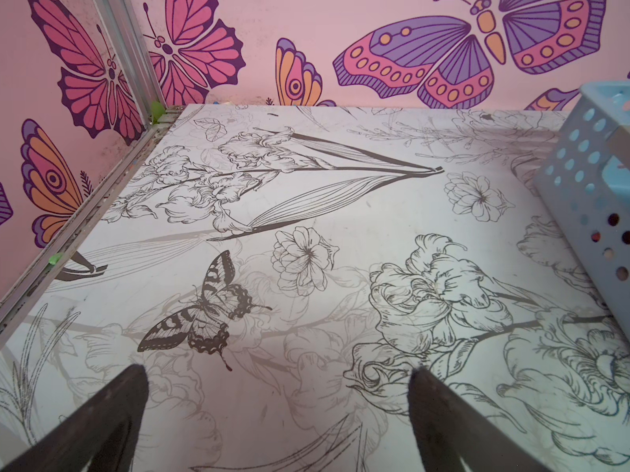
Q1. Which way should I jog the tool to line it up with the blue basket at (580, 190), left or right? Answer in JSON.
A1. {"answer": "right"}

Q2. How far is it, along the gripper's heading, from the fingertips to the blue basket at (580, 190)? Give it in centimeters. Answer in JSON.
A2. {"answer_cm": 12.4}

